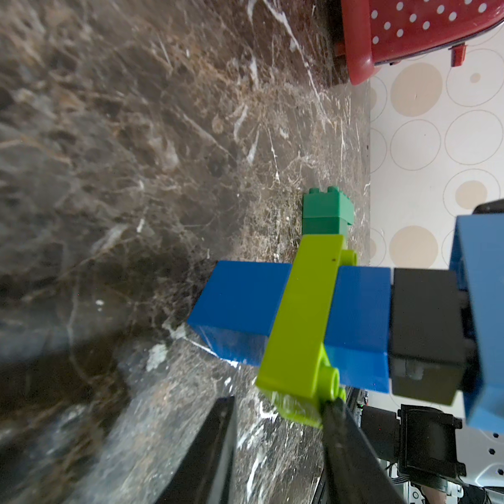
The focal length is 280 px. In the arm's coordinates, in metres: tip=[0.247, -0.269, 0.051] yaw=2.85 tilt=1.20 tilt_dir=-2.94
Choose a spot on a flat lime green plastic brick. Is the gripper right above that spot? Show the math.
Flat lime green plastic brick: at (304, 318)
Spot straight below the gripper: (277, 411)
Gap right in the image ~ 0.007 m
Gap up in the image ~ 0.028 m
Image right, in the arm's axes = (cos(yaw), sin(yaw)) = (cos(2.85), sin(2.85)) = (-0.958, 0.287)
Image up, in the arm's axes = (-sin(yaw), cos(yaw)) = (-0.287, -0.958)
Move = gap right * image right + gap up * image up = 0.007 * (-0.958, 0.287) + 0.028 * (-0.287, -0.958) = (-0.015, -0.025) m
New position = tip + move = (0.247, -0.269) + (-0.015, -0.025) = (0.232, -0.294) m
Distance to move = sqrt((-0.015)**2 + (-0.025)**2) = 0.029 m
Lined up (within 0.02 m)? 0.029 >= 0.02, so no
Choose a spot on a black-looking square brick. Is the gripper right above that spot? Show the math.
Black-looking square brick: at (428, 331)
Spot straight below the gripper: (277, 411)
Gap right in the image ~ 0.008 m
Gap up in the image ~ 0.028 m
Image right, in the arm's axes = (cos(yaw), sin(yaw)) = (cos(2.85), sin(2.85)) = (-0.958, 0.287)
Image up, in the arm's axes = (-sin(yaw), cos(yaw)) = (-0.287, -0.958)
Move = gap right * image right + gap up * image up = 0.008 * (-0.958, 0.287) + 0.028 * (-0.287, -0.958) = (-0.016, -0.025) m
New position = tip + move = (0.247, -0.269) + (-0.016, -0.025) = (0.231, -0.294) m
Distance to move = sqrt((-0.016)**2 + (-0.025)**2) = 0.030 m
Lined up (within 0.02 m)? 0.030 >= 0.02, so no
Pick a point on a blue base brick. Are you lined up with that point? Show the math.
Blue base brick: at (239, 305)
Spot straight below the gripper: (277, 411)
Gap right in the image ~ 0.011 m (as if seen from straight overhead; perspective puts the point's pixel left of the landing spot)
Gap up in the image ~ 0.030 m
Image right, in the arm's axes = (cos(yaw), sin(yaw)) = (cos(2.85), sin(2.85)) = (-0.958, 0.287)
Image up, in the arm's axes = (-sin(yaw), cos(yaw)) = (-0.287, -0.958)
Move = gap right * image right + gap up * image up = 0.011 * (-0.958, 0.287) + 0.030 * (-0.287, -0.958) = (-0.019, -0.026) m
New position = tip + move = (0.247, -0.269) + (-0.019, -0.026) = (0.228, -0.295) m
Distance to move = sqrt((-0.019)**2 + (-0.026)**2) = 0.032 m
Lined up (within 0.02 m)? 0.032 >= 0.02, so no
